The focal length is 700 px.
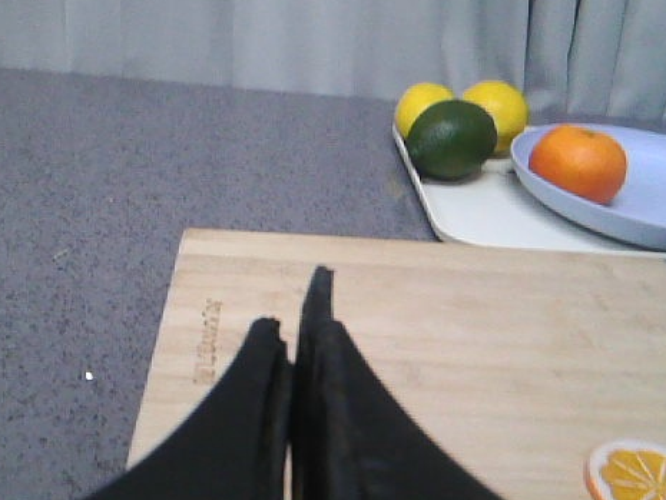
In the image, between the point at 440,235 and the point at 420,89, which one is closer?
the point at 440,235

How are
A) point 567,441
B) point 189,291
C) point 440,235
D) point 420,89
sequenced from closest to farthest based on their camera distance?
point 567,441, point 189,291, point 440,235, point 420,89

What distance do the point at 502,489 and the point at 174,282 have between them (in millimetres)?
207

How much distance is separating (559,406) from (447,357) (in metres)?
0.06

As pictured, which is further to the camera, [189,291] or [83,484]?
[189,291]

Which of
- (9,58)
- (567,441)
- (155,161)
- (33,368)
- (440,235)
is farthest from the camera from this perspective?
(9,58)

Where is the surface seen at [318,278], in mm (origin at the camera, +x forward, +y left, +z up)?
(137, 3, -6)

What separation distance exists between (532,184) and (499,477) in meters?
0.32

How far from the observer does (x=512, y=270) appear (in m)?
0.46

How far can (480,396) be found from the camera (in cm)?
34.8

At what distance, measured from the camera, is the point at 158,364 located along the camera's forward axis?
0.34m

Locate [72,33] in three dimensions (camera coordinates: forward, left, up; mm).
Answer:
(762, 290, 240)

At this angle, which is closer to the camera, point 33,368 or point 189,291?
point 33,368

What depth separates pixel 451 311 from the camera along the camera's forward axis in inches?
16.14

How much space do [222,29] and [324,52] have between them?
0.387 feet

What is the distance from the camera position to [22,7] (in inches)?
29.31

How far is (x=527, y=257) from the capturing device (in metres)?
0.48

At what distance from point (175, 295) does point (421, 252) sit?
0.17m

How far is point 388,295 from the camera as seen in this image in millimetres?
417

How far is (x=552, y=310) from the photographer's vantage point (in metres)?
0.42

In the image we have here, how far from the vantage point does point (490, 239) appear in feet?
1.75

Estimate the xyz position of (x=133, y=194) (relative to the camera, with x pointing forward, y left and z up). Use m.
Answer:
(0.536, 0.154, 0.043)

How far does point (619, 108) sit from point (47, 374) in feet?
2.42
